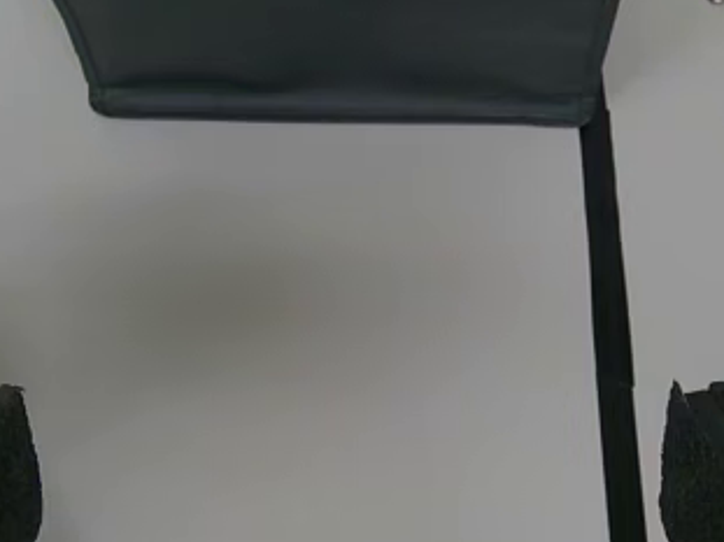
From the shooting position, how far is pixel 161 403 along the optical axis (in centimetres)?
46.5

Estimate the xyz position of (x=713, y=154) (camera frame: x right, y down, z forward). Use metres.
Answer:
(0.206, -0.068, 0.531)

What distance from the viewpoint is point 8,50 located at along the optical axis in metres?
0.59

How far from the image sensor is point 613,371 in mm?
465

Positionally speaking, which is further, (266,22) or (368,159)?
(368,159)

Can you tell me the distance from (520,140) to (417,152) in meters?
0.06

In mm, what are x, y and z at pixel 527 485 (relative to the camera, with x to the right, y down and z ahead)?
(81, 105, 436)

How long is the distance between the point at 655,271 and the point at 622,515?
0.14 meters

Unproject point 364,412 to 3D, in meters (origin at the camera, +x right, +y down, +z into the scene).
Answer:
(0.002, 0.072, 0.458)

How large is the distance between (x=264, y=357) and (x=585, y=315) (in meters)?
0.17

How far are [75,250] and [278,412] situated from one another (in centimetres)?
15.0

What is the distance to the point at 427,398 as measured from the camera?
0.46 meters

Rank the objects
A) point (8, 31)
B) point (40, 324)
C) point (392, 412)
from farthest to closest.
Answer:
point (8, 31) → point (40, 324) → point (392, 412)

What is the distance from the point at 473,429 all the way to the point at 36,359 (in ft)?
0.75

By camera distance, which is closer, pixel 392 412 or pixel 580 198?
pixel 392 412

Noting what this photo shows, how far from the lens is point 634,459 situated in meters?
0.44

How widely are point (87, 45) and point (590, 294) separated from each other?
30.5cm

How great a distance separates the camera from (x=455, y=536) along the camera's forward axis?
0.42 meters

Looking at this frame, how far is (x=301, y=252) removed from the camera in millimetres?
507

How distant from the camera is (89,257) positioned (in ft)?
1.67

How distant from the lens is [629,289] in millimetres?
489

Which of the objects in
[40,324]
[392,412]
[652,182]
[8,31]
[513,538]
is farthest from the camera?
[8,31]
